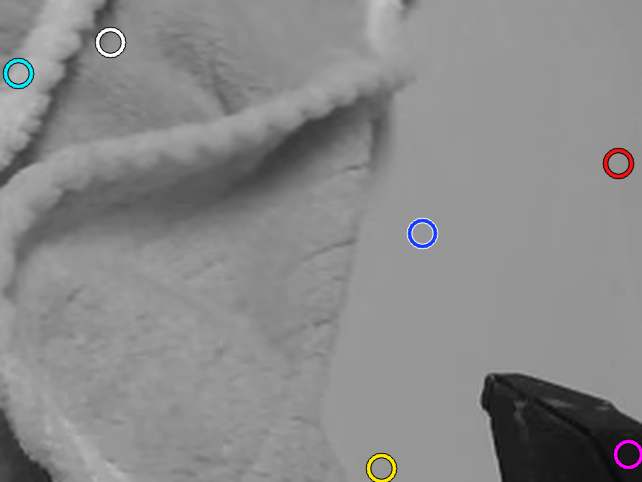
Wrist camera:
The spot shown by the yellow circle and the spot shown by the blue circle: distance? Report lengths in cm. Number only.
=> 6.5
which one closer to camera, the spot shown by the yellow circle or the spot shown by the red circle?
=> spot shown by the yellow circle
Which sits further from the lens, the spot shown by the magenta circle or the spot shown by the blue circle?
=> spot shown by the blue circle
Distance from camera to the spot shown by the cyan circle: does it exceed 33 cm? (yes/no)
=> no
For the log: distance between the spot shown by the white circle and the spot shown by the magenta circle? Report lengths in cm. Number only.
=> 14.0
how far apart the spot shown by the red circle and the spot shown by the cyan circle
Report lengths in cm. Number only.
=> 19.1
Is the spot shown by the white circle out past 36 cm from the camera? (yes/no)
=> no
